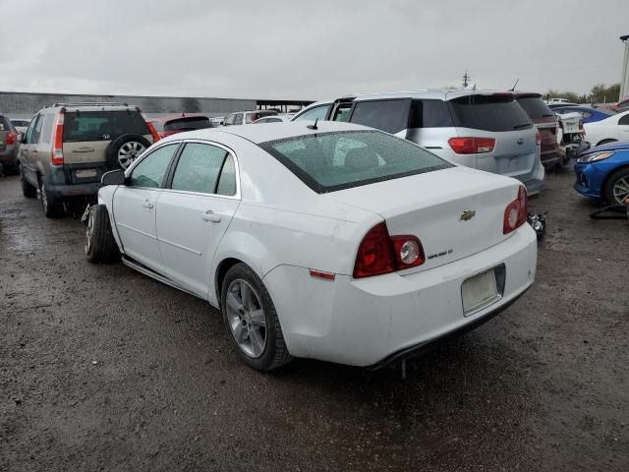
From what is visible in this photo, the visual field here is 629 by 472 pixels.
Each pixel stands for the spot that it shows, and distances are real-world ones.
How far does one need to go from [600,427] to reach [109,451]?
252 cm

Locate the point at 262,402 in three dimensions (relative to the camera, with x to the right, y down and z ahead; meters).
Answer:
(-0.30, 0.97, 3.00)

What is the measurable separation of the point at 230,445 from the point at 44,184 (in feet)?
23.1

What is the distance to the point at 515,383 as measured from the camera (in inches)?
121

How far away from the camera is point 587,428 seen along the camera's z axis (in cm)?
263

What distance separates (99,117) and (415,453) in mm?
7526

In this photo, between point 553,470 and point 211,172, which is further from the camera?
point 211,172

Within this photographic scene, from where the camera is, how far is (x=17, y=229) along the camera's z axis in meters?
8.02

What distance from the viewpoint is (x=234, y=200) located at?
10.9 ft

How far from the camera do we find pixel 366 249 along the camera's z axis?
2.52 meters

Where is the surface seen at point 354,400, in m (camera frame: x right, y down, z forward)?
(0.23, 0.96, 3.00)

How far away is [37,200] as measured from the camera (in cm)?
1098

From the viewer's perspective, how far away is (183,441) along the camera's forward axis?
2.69m

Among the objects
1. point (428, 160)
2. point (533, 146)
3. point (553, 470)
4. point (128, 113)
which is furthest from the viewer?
point (128, 113)

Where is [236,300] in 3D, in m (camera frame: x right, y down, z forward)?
(-0.52, 0.42, 3.38)

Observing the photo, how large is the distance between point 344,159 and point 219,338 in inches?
64.8

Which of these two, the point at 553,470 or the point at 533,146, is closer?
the point at 553,470

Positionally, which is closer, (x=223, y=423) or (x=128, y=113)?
(x=223, y=423)

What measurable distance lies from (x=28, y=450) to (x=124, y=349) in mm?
1152

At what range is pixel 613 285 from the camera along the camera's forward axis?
4.55 metres

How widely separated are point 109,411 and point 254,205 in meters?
1.47

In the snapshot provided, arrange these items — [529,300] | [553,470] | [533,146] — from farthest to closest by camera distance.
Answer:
1. [533,146]
2. [529,300]
3. [553,470]

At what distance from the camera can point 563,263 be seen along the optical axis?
522 cm
